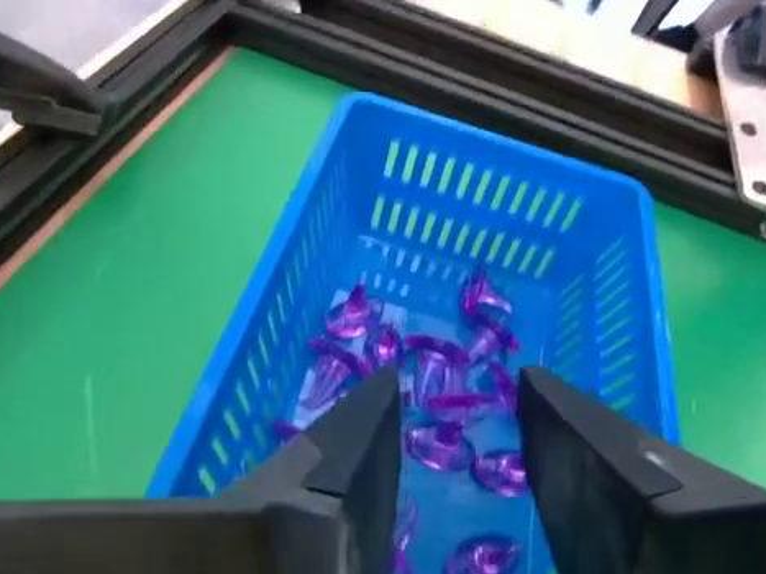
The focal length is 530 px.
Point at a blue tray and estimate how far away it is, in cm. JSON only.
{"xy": [258, 355], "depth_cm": 13.0}
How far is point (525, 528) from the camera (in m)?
0.159
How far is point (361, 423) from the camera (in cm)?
7.9
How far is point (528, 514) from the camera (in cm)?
16.2
